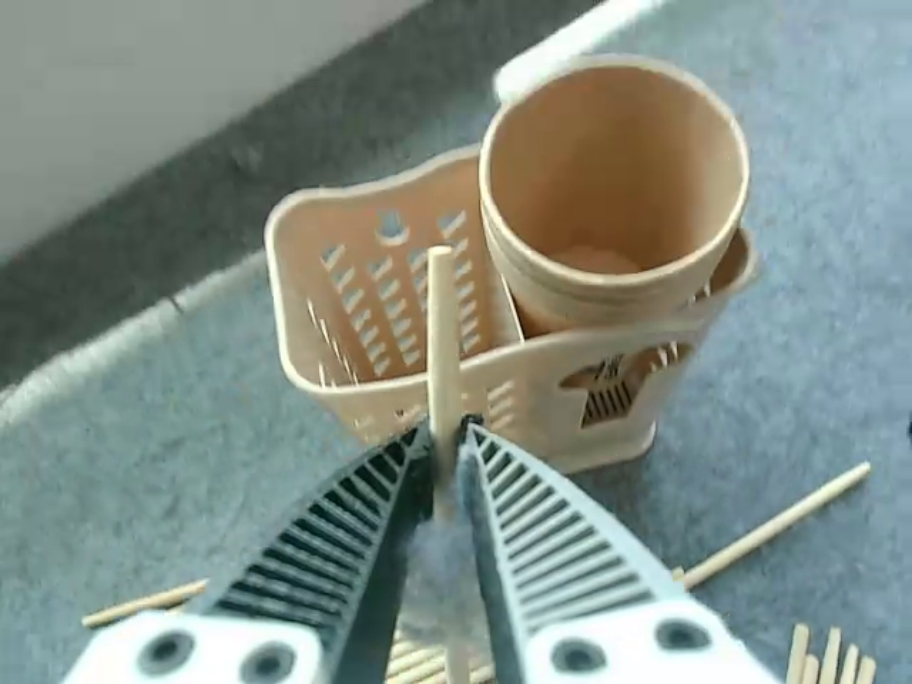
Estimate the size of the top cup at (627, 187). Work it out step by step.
Real size ≈ 7.2 cm
Endpoints: (482, 206), (748, 172)
Size in pixels = √((748 − 482)² + (206 − 172)²) = 268 px
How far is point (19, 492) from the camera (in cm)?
35.2
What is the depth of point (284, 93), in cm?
46.7
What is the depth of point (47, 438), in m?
0.36
